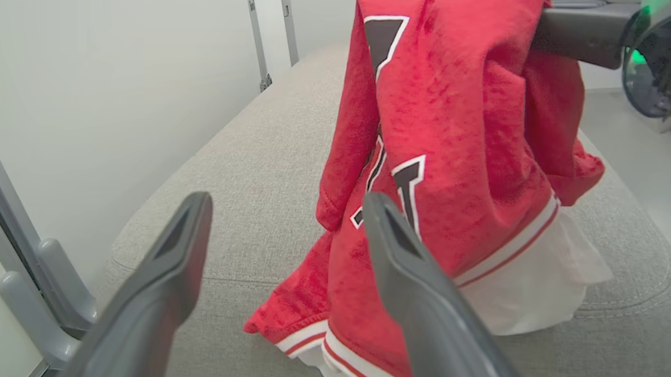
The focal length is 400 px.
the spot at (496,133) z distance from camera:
6.5 inches.
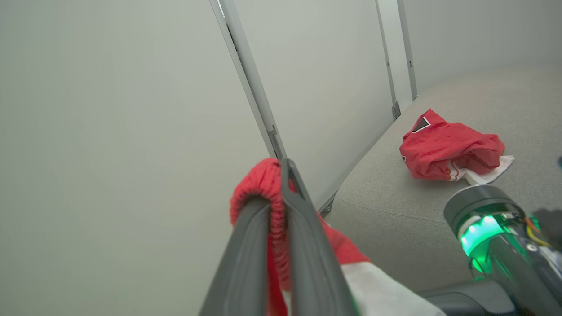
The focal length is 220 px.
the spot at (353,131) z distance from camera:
43.6 inches.
